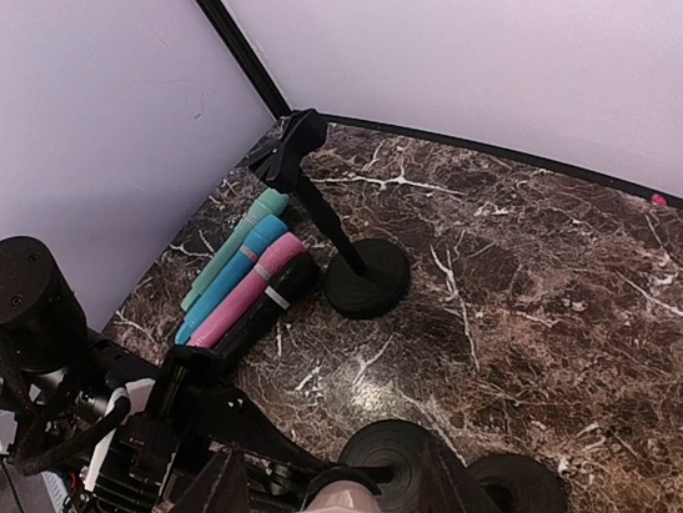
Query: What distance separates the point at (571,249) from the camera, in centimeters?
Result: Depth: 44.0 centimetres.
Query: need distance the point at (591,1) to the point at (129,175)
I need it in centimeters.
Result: Roughly 74.8 centimetres in a straight line.
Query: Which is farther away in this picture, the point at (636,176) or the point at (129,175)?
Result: The point at (129,175) is deeper.
